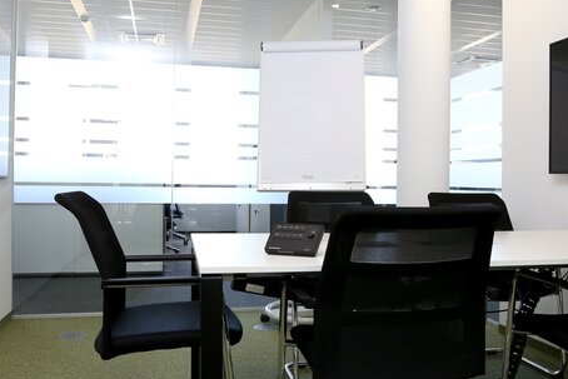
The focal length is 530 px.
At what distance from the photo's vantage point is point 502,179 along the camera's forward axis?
4.04m

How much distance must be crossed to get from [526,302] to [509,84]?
1904 mm

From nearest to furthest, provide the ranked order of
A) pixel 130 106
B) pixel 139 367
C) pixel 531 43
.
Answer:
1. pixel 139 367
2. pixel 531 43
3. pixel 130 106

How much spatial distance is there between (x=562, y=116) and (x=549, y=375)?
154 cm

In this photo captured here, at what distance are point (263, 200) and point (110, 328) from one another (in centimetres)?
270

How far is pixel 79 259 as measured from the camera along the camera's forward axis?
4289 mm

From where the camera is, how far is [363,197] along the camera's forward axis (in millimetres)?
3375

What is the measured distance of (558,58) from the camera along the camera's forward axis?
3.31 metres

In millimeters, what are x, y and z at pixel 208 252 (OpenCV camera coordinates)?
(-296, 242, 2077)

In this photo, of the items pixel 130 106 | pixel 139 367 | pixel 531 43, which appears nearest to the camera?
pixel 139 367

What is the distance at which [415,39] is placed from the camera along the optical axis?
4.06 m

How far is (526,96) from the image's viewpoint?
3750 mm

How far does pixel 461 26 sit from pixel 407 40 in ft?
3.28

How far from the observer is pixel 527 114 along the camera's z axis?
3746 mm

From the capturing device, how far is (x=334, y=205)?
3.40 meters

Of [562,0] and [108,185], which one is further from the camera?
[108,185]

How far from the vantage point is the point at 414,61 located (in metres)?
4.06

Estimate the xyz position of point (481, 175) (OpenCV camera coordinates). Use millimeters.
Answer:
(1636, -118, 4437)

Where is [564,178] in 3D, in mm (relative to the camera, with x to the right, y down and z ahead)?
(1789, -75, 3409)

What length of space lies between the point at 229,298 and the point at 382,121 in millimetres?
2123

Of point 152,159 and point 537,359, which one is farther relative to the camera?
point 152,159

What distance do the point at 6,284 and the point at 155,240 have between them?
3.75 ft
